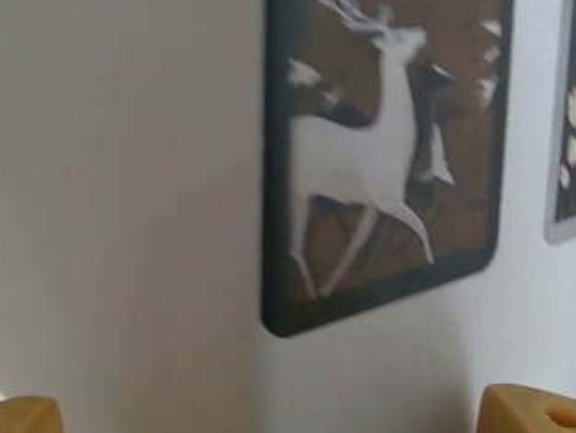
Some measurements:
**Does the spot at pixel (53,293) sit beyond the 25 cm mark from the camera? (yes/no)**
No

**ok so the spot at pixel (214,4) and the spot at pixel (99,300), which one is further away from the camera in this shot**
Ranking the spot at pixel (214,4) and the spot at pixel (99,300) by depth, the farther comes out as the spot at pixel (99,300).

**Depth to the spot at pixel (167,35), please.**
From the lens, the spot at pixel (167,35) is about 7.4 cm away.

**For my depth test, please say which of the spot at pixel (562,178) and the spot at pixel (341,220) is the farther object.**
Of the spot at pixel (562,178) and the spot at pixel (341,220), the one with the larger depth is the spot at pixel (562,178).

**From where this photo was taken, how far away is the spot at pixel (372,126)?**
The scene depth at the spot at pixel (372,126) is 7.5 cm.

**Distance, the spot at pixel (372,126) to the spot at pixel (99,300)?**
A straight line from the spot at pixel (372,126) to the spot at pixel (99,300) would be 4.4 cm long.

